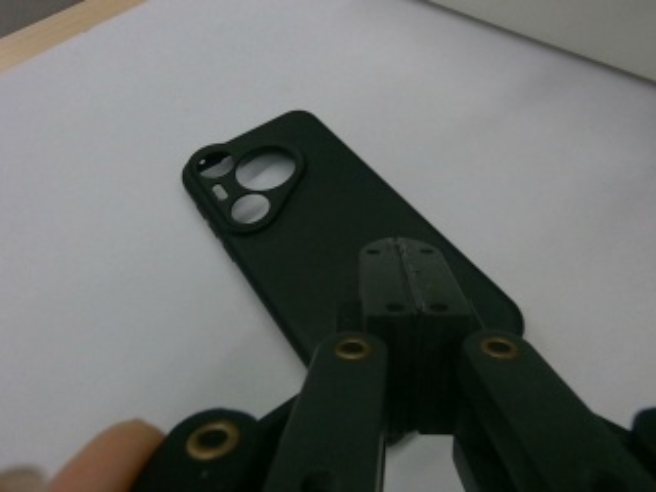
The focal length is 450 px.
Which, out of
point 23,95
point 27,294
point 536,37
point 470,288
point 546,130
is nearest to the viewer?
point 470,288

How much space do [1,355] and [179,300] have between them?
2.84 inches

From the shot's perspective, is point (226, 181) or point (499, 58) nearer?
point (226, 181)

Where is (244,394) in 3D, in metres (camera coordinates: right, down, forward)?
(-0.031, 0.055, 0.168)

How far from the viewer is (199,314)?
0.622 feet

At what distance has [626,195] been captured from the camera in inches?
7.87

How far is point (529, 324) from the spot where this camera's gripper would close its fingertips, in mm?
87

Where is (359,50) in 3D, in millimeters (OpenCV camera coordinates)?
(21, -128, 289)

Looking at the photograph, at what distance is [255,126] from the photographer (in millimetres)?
255

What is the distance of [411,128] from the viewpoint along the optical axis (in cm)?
24.1

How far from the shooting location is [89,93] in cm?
29.1

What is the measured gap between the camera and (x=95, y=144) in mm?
260

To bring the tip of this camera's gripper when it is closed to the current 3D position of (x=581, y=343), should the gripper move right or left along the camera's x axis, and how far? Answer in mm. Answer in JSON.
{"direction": "right", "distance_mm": 79}

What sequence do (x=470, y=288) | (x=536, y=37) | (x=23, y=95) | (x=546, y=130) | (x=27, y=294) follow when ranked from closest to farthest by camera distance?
(x=470, y=288) < (x=27, y=294) < (x=546, y=130) < (x=536, y=37) < (x=23, y=95)

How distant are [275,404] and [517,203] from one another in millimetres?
139

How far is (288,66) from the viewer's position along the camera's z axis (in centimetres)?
28.6

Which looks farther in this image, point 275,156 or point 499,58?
point 499,58

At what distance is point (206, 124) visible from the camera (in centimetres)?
26.1

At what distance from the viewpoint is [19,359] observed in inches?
7.34

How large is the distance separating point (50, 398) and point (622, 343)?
21.9 cm

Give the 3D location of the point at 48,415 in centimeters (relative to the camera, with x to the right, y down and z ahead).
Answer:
(-10.3, 6.3, 17.2)

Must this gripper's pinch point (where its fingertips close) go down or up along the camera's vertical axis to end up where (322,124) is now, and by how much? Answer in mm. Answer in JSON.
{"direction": "up", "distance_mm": 72}

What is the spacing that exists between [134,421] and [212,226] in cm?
8.7

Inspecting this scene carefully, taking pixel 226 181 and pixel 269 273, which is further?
pixel 226 181

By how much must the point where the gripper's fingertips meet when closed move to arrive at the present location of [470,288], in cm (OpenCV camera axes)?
(3.8, 0.9, 5.9)

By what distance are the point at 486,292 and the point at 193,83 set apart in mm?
222

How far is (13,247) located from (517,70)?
28.8 cm
